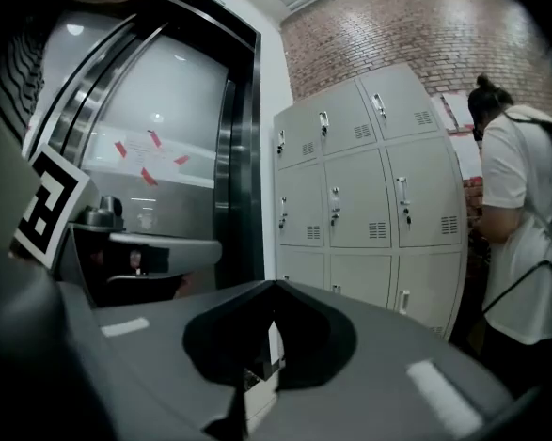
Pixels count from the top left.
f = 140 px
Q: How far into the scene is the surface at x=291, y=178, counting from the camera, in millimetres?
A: 765 mm
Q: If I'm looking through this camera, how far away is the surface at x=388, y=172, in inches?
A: 18.2 in
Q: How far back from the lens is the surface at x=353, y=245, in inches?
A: 22.1 in
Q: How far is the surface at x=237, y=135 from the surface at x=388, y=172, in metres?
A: 0.874 m
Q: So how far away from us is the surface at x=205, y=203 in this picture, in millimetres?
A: 739 mm
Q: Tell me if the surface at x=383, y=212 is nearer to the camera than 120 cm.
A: yes
